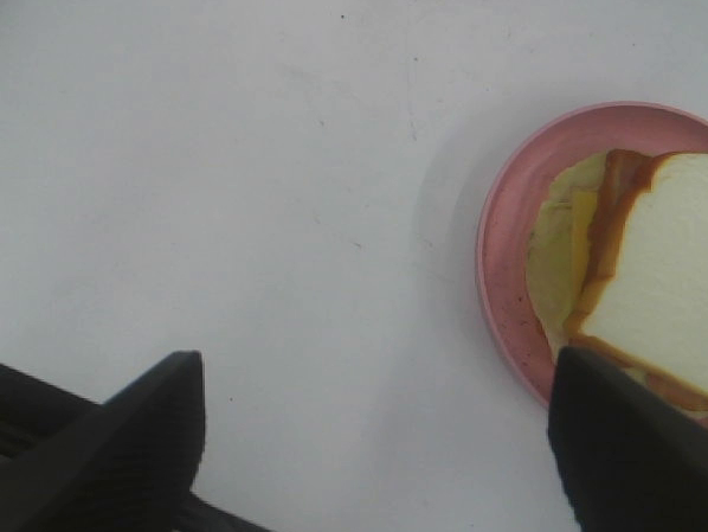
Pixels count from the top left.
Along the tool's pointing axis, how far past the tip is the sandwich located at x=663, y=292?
Approx. 187 millimeters.
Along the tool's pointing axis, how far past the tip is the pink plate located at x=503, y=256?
Approx. 233 millimeters.
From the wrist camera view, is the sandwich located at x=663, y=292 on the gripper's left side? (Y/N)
N.
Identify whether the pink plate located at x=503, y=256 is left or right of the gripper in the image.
Right.
